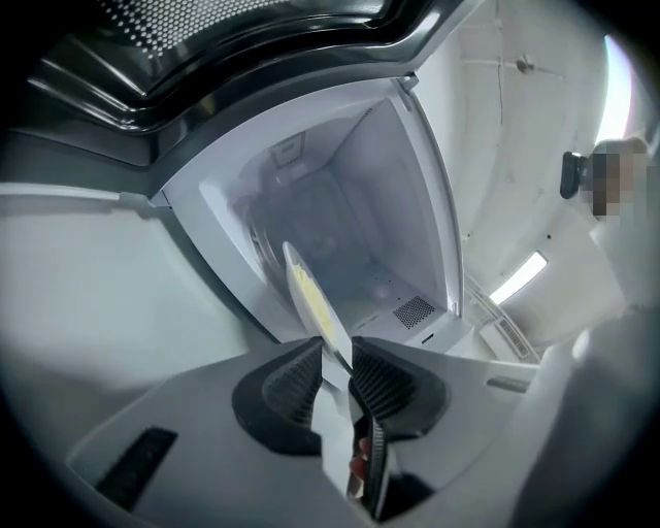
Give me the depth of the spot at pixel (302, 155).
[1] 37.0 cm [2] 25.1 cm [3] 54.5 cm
2

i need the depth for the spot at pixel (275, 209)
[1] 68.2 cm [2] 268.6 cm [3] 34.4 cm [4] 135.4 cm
3

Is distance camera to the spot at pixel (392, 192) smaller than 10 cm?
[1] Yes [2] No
2

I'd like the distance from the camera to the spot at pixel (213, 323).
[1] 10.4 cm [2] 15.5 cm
1

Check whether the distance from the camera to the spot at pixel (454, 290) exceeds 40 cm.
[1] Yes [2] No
2

